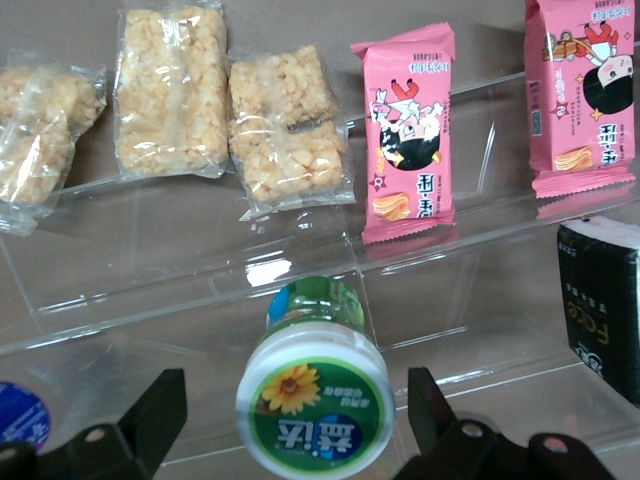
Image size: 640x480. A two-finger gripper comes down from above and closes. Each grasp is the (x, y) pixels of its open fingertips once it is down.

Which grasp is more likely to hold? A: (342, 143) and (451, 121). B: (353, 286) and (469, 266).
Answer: A

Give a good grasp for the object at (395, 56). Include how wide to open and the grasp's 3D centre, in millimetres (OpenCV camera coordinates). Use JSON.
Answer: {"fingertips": [[343, 160], [452, 144]], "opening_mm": 71, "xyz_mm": [47, -57, 246]}

